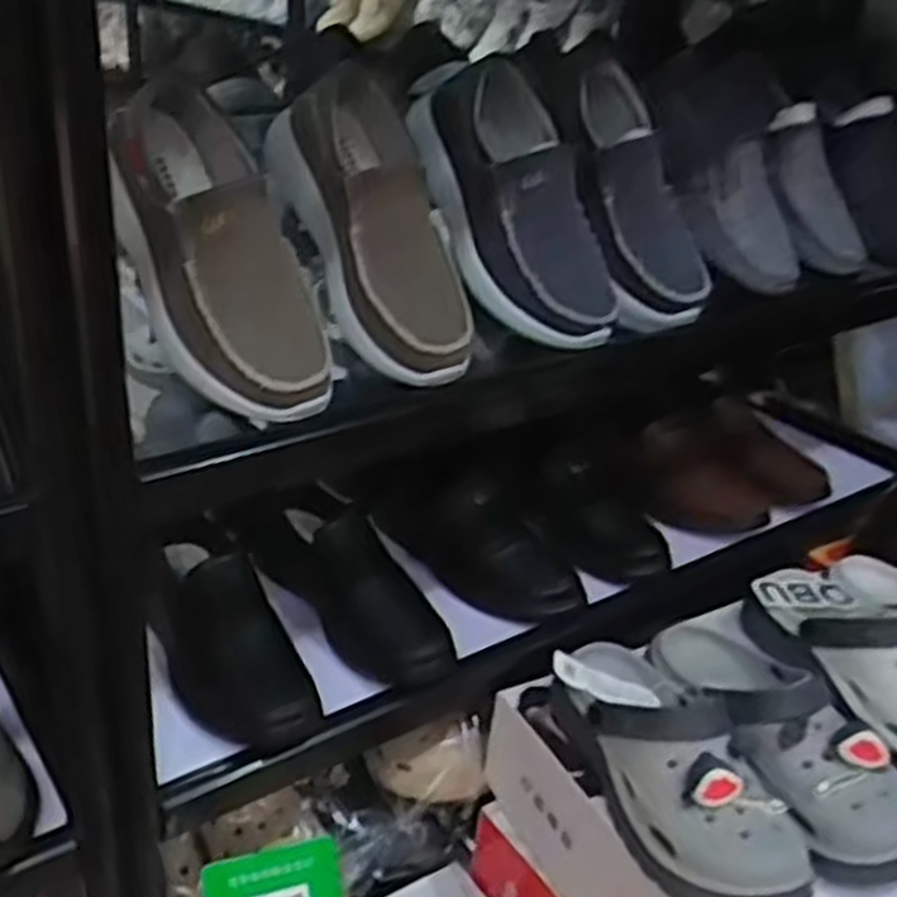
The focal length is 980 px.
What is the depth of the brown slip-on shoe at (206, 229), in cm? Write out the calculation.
Edges: (148, 82), (284, 423)
True size across the line of sight ≈ 25.7 cm
Apparent size = √((284 − 148)² + (423 − 82)²) = 367 px
Depth = focal length × true size ÷ apparent size = 980 × 25.7 ÷ 367 = 68.6 cm
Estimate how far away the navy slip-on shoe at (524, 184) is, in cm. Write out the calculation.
Edges: (467, 64), (565, 349)
True size across the line of sight ≈ 25.4 cm
Apparent size = √((565 − 467)² + (349 − 64)²) = 301 px
Depth = focal length × true size ÷ apparent size = 980 × 25.4 ÷ 301 = 82.7 cm
